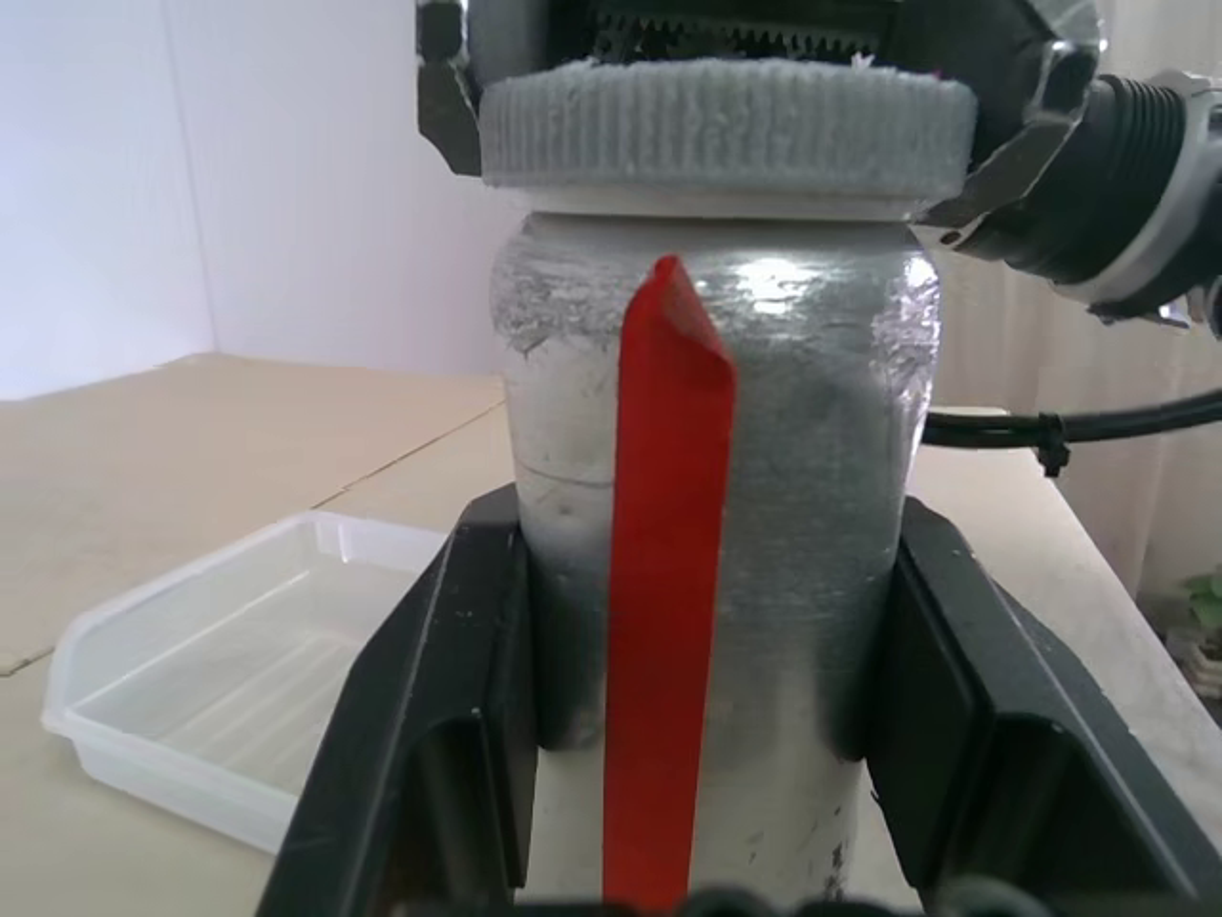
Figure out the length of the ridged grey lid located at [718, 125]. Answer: 0.041 metres
